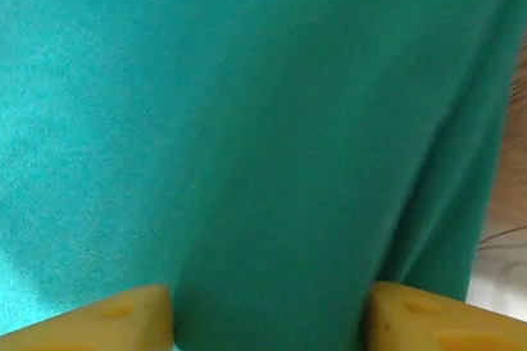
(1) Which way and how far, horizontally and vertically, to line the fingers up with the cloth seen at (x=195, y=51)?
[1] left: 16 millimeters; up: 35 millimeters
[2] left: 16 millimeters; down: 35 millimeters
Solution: 1
